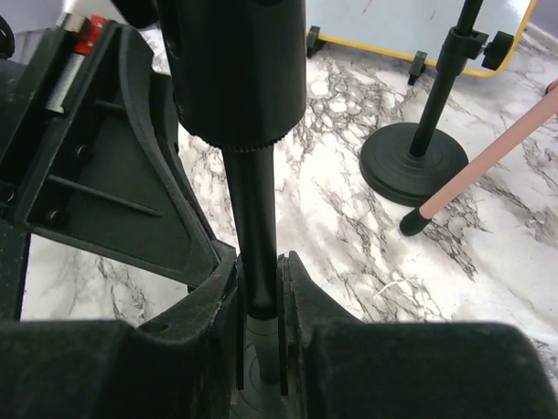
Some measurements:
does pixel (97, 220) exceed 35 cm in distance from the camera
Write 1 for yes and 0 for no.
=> 0
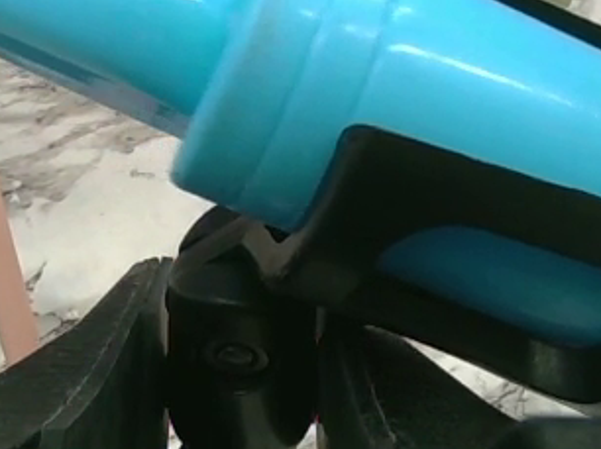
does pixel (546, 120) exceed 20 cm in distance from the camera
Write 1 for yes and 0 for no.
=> 0
